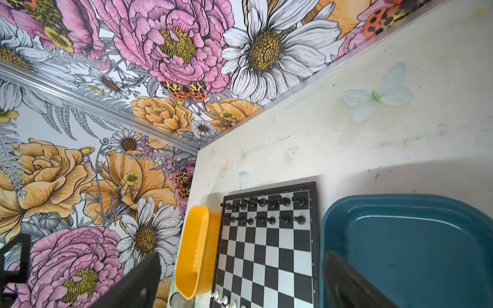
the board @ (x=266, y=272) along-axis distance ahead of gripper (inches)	6.7
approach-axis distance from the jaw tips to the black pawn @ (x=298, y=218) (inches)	7.6
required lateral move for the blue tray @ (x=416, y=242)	right
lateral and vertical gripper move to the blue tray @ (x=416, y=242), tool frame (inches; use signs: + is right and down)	+9.2, +4.0
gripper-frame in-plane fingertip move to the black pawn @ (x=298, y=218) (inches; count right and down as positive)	+4.5, +6.2
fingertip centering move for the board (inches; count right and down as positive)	+2.2, +10.8
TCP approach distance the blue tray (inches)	3.8
